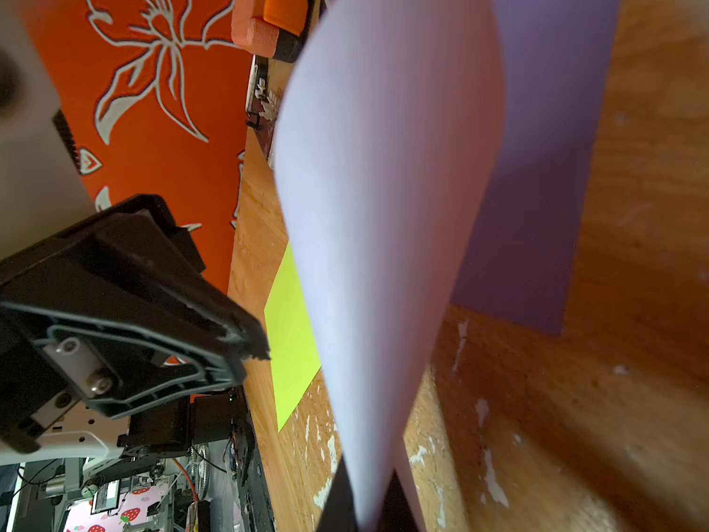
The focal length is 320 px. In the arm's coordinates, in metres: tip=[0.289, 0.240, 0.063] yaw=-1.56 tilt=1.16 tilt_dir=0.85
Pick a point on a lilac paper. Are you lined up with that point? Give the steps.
Lilac paper: pixel (557, 33)
Going straight down, the gripper lands at: (480, 434)
Offset right in the picture ≈ 0.044 m
Offset up in the picture ≈ 0.127 m
Picture right, in the arm's axes = (cos(yaw), sin(yaw)) = (cos(-1.56), sin(-1.56)) = (0.011, -1.000)
Picture up, in the arm's axes = (-sin(yaw), cos(yaw)) = (1.000, 0.011)
Move = offset right · picture right + offset up · picture up = 0.044 · (0.011, -1.000) + 0.127 · (1.000, 0.011) = (0.127, -0.043) m
Target = tip + move = (0.289, 0.240) + (0.127, -0.043) = (0.416, 0.197) m
Length of the move = √(0.127² + (-0.043)²) = 0.134 m
Lined up (within 0.02 m)? 0.134 ≥ 0.02, so no
